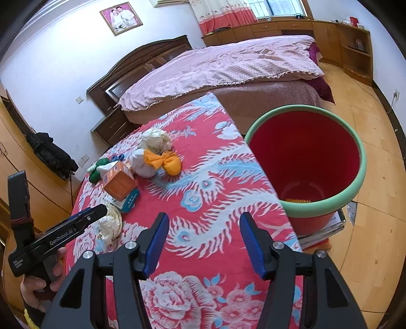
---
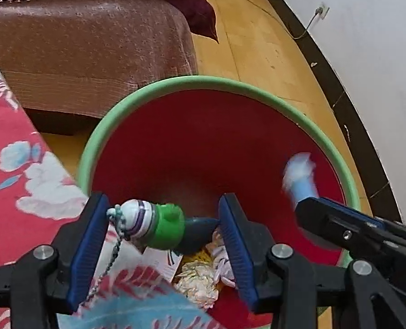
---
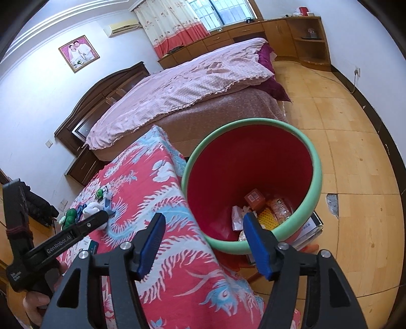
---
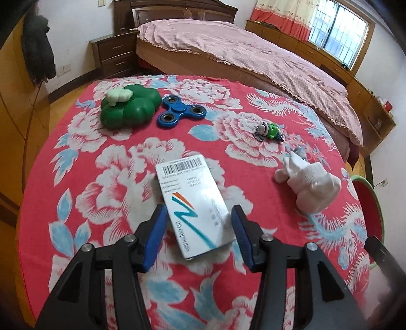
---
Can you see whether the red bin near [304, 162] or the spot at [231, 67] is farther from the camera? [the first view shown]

the spot at [231, 67]

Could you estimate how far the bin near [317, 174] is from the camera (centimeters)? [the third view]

15.4 cm

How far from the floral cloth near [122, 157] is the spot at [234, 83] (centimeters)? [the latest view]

27.8 cm

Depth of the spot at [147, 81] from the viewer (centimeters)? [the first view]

152.1 cm

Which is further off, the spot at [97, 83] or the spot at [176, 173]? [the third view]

the spot at [97, 83]

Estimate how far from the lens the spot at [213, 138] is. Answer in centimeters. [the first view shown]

28.5 cm

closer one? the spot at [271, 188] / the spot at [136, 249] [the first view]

the spot at [136, 249]

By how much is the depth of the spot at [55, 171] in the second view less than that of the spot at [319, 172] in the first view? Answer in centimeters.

18.5 cm

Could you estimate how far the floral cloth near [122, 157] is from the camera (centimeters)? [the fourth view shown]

16.5 cm

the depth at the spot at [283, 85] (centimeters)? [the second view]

126.5 cm

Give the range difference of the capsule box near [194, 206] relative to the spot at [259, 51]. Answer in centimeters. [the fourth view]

-80.4 cm

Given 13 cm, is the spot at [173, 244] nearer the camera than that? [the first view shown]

no

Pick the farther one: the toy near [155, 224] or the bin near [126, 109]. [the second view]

the bin

